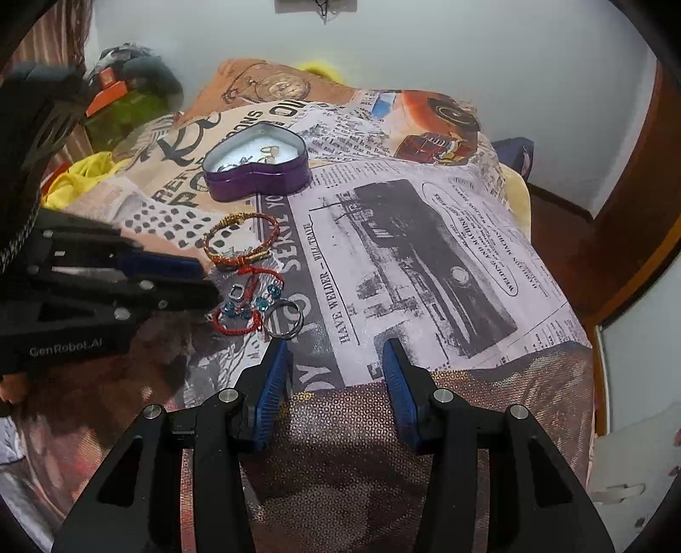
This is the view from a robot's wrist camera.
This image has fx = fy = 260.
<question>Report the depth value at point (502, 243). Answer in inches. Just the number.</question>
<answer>7.2</answer>
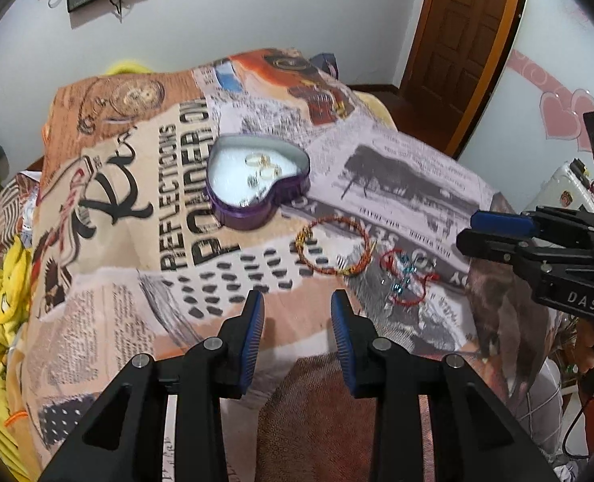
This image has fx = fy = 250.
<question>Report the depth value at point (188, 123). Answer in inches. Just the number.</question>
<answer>11.0</answer>
